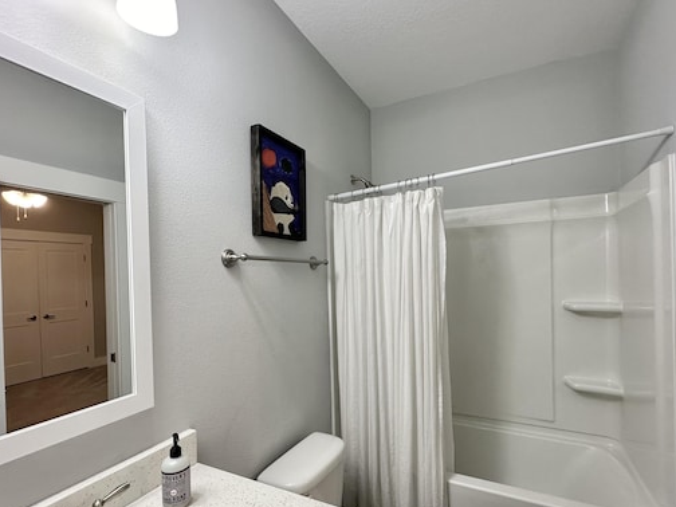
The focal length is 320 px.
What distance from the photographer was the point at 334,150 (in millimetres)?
1881

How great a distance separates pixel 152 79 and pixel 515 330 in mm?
2079

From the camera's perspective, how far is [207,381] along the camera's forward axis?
103 cm

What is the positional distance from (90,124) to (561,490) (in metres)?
2.58

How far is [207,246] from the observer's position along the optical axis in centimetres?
108

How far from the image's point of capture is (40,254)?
0.72m

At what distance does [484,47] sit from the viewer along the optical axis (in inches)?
69.5

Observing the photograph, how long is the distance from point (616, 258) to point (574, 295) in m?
0.27

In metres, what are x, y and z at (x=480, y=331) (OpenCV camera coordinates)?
(0.89, 0.50, 1.99)

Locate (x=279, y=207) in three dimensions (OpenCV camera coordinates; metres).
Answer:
(-0.24, -0.18, 1.38)

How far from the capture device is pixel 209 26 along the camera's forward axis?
1.17 m

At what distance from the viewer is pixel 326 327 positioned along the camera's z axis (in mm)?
1693

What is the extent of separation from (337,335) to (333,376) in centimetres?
23

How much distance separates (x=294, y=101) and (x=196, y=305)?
3.45 ft

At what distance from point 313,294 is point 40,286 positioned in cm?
104

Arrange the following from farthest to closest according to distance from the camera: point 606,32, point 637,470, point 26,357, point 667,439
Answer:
point 606,32, point 637,470, point 667,439, point 26,357

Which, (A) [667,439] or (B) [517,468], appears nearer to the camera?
(A) [667,439]

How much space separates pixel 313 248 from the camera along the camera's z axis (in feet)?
5.35

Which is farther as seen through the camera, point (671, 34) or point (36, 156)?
point (671, 34)

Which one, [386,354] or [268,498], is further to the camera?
[386,354]

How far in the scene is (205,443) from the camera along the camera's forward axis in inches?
39.8

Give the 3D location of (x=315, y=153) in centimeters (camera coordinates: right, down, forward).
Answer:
(-11, -49, 170)

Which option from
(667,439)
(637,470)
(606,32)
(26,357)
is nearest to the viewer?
(26,357)
